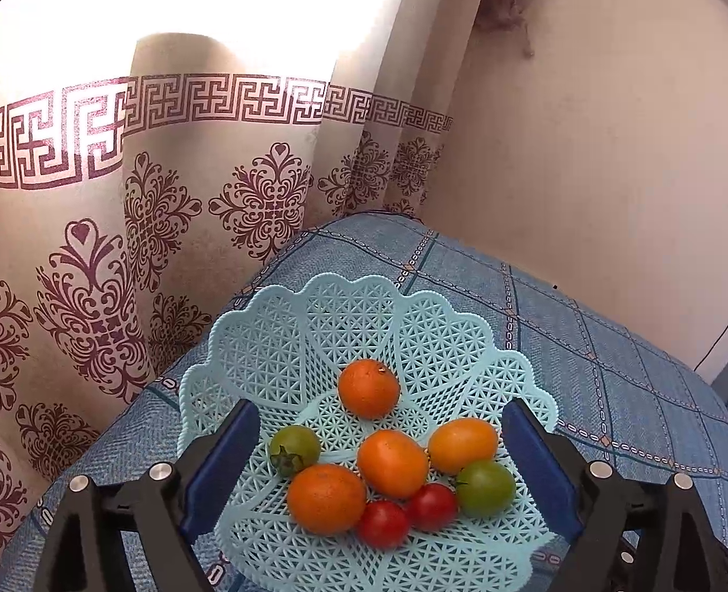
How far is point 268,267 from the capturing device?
329 millimetres

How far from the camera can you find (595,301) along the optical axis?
1036 mm

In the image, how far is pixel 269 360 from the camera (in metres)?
0.197

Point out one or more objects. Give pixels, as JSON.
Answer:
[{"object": "curtain", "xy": [196, 9]}]

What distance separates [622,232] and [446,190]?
680 mm

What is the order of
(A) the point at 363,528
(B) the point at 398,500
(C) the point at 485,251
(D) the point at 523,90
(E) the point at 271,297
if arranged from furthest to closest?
1. (C) the point at 485,251
2. (D) the point at 523,90
3. (E) the point at 271,297
4. (B) the point at 398,500
5. (A) the point at 363,528

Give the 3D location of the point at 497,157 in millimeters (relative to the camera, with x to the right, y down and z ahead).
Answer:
(448, -479, 984)

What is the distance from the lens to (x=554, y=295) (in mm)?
451

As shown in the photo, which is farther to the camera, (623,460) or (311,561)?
(623,460)

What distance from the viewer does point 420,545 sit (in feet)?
0.452

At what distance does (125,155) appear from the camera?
0.194 meters

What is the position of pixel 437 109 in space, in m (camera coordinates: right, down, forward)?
(0.164, -0.434, 0.659)

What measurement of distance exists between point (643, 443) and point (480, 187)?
3.248ft

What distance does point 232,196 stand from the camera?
323 millimetres

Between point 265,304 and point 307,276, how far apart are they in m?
0.123

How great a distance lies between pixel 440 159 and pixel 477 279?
0.825 metres

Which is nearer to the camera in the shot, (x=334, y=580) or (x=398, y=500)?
(x=334, y=580)

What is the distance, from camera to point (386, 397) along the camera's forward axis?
194 mm
